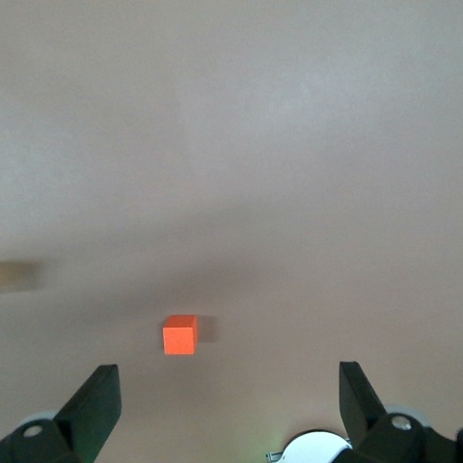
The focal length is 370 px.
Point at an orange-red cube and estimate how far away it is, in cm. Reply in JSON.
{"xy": [179, 330], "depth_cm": 62.1}
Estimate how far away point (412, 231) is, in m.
0.630
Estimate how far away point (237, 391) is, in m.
0.699
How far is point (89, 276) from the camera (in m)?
0.650
